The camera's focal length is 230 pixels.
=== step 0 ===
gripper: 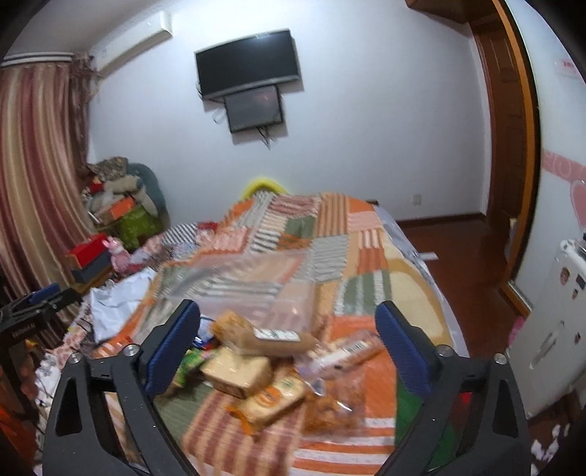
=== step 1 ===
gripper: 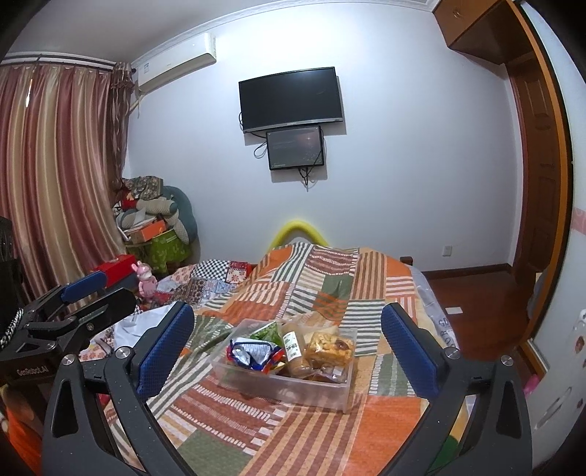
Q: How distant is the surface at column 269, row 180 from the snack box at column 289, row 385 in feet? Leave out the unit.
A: 5.0
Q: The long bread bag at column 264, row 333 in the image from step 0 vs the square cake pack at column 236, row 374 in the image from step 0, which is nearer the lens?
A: square cake pack
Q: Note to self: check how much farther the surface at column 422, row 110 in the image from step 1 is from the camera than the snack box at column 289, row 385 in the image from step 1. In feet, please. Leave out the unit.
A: 3.1
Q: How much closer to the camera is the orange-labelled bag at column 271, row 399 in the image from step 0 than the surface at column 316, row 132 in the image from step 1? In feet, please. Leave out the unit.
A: 4.0
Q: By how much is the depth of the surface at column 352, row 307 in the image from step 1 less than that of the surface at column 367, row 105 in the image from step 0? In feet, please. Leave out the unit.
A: 2.2
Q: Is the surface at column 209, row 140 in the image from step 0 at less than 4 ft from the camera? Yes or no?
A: No
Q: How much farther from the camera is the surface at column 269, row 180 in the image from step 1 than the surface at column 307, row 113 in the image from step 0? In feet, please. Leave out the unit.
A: 0.8
